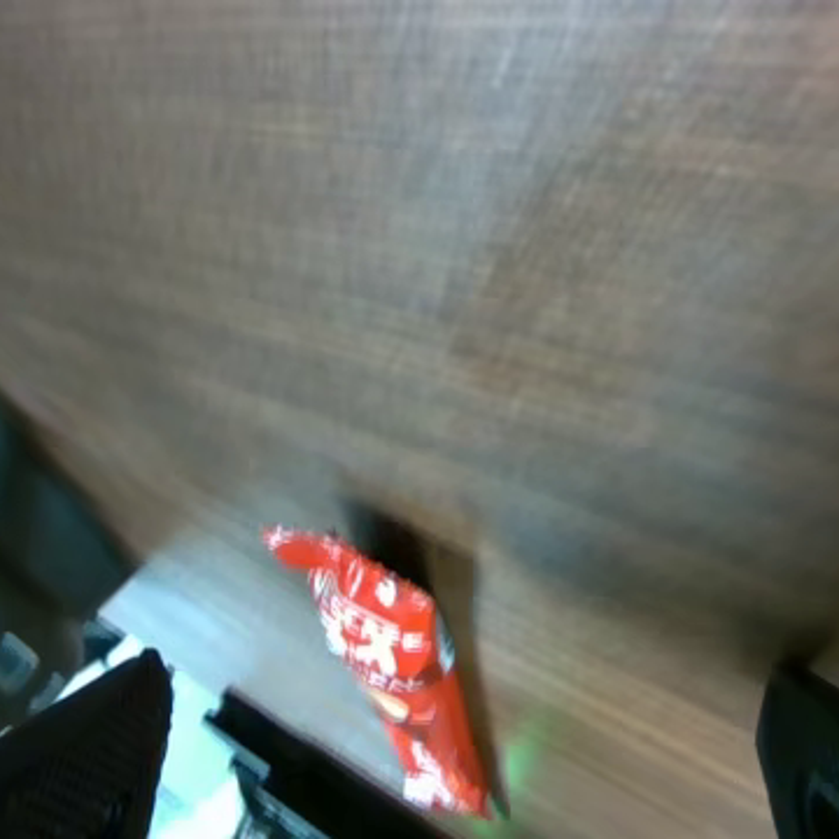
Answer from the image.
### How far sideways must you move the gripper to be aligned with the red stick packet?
Left by 0.014 metres

